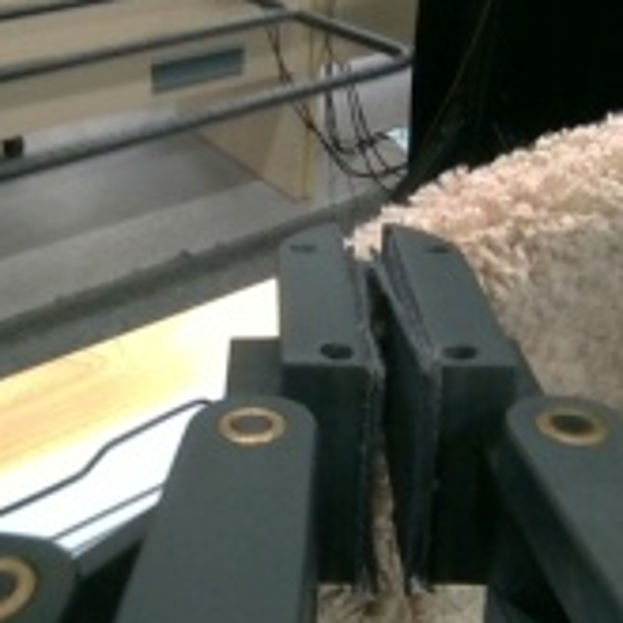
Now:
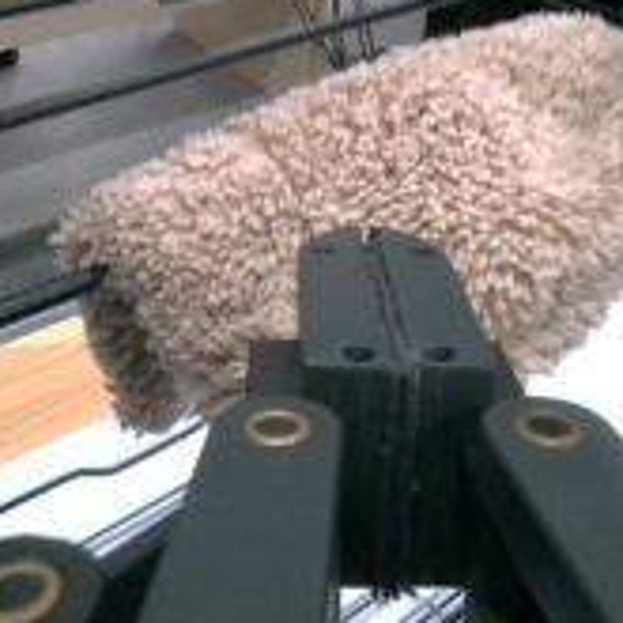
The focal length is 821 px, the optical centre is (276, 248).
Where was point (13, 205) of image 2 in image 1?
[9, 290]
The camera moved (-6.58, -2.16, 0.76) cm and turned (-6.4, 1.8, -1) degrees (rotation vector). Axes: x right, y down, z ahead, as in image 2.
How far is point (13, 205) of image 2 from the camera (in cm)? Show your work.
Match in image 1: (9, 290)
Lens distortion: small
Corrected for the turn = (9, 290) rotated by (6.4, -1.8, 1) degrees = (-20, 193)
Shift in x = -20 - 13 = -33 px
Pixels from centre = -20 - 276 = -296 px
Depth = (focal length * move right - pixels from centre * move ahead) / shift = (821 * (-6.58) - (-296) * 0.76) / (-33) = (-5402.18 - (-224.96)) / (-33) = -5177.22 / (-33) = 156.9 cm
